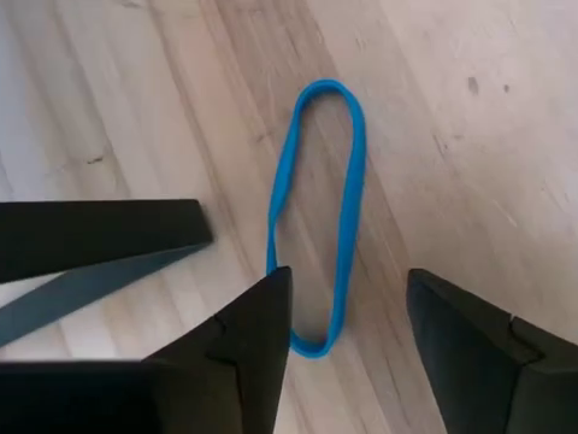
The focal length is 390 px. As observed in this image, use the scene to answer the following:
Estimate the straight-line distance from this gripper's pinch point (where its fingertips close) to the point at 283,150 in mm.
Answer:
44

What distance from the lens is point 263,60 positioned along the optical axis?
11.7cm

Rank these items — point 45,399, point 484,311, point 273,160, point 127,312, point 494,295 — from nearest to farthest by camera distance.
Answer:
point 45,399 → point 484,311 → point 494,295 → point 273,160 → point 127,312

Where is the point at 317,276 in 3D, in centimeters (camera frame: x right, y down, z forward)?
(0.8, 1.7, 11.3)

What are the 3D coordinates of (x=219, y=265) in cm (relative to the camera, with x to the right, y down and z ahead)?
(-2.2, 1.6, 12.6)

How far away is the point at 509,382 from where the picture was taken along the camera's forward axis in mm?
58

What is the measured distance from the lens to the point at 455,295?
3.25 inches

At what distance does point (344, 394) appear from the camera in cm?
11.2

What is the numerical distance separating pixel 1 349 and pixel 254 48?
16.3cm

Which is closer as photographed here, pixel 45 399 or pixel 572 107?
pixel 45 399

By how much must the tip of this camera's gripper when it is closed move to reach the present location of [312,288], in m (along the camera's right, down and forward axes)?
(-0.011, 0.001, 0.006)

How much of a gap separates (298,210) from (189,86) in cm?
5.4

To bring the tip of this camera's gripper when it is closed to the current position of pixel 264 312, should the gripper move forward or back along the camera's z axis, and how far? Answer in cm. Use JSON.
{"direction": "back", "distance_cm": 3.0}

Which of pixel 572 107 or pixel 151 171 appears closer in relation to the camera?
pixel 572 107

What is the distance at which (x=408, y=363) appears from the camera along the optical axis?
0.341ft

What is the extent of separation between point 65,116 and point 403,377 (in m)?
0.15

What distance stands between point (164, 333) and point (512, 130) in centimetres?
12.4

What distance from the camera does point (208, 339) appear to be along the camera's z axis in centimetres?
6.7

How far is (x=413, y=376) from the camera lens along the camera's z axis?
104 millimetres

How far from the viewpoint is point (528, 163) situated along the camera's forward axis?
9.0 centimetres

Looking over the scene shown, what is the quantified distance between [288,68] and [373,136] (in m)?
0.03

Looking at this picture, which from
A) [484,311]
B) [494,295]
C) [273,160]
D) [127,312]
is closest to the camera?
[484,311]

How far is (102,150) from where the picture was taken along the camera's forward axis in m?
0.14

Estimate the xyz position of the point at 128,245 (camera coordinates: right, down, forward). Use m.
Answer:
(-0.037, 0.007, 0.093)

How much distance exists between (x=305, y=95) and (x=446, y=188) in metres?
0.05

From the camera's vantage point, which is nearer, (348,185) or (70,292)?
(348,185)

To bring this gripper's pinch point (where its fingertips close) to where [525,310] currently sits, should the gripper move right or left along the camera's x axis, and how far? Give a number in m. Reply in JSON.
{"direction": "right", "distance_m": 0.040}
